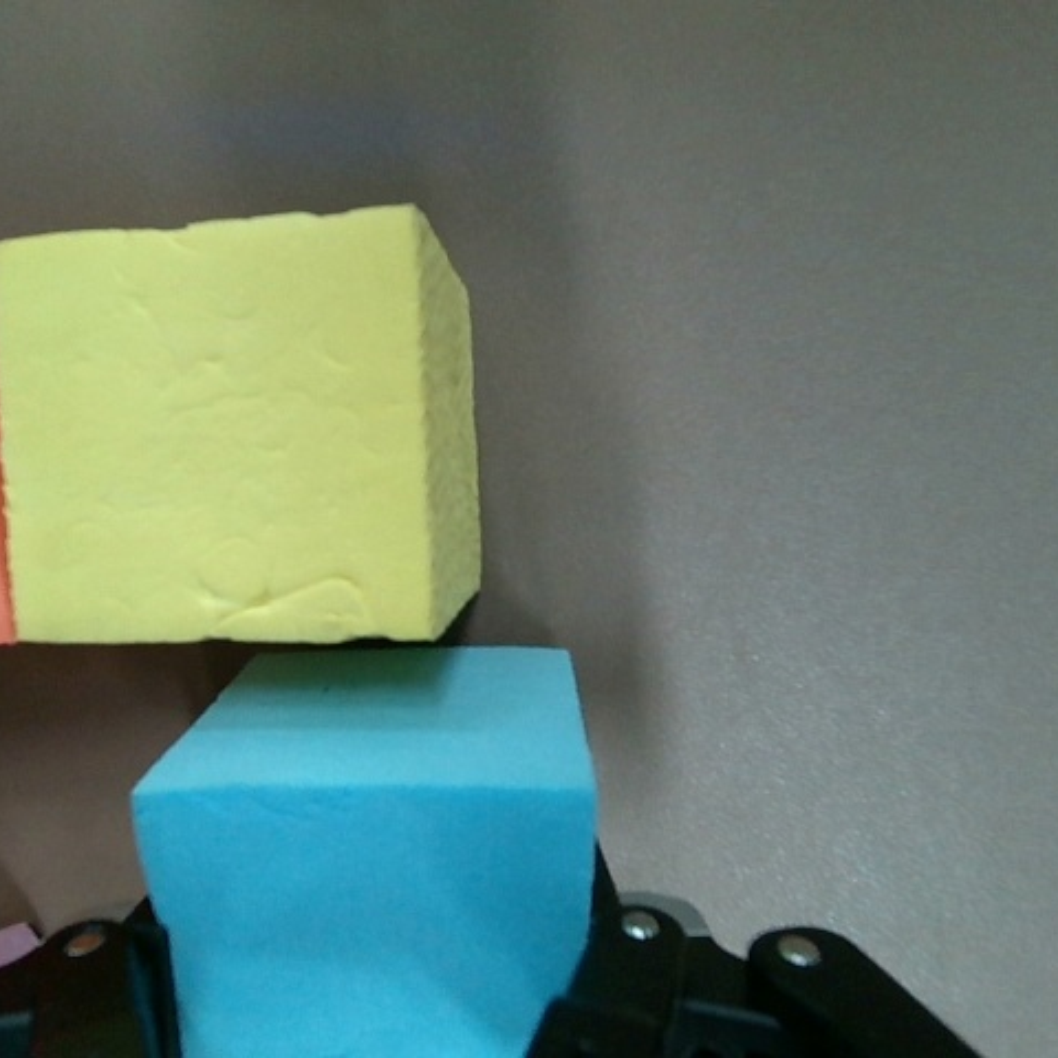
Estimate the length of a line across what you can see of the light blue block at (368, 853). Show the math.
Actual span: about 5.7 cm
Edge pixels: (142, 853), (591, 853)
Span in pixels = 591 - 142 = 449 px
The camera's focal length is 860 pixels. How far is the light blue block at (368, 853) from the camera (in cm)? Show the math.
Depth = focal length * actual span / span in pixels = 860 * 5.7 / 449 = 10.9 cm
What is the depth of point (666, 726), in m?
0.171
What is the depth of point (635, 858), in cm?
17.4
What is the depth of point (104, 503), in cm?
12.2
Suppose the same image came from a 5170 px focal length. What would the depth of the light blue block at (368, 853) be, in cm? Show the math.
Depth = focal length * actual span / span in pixels = 5170 * 5.7 / 449 = 65.6 cm
